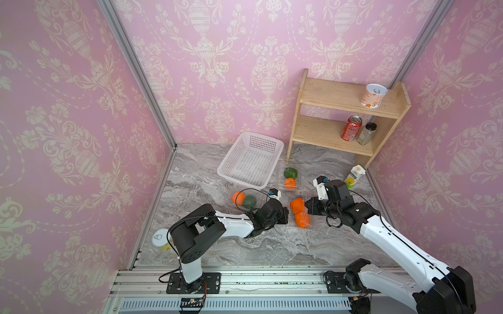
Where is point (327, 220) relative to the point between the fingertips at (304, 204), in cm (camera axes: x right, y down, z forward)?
5.5, 3.4, -11.0
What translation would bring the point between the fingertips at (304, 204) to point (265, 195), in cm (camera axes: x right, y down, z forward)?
-16.7, -3.9, -1.5
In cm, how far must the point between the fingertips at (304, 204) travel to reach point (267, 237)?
22.6
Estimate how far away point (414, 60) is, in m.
0.83
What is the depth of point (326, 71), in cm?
90.5
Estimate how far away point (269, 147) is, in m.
1.15
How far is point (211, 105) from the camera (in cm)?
104.9
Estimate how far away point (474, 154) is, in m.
0.62
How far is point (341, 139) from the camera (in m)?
0.96
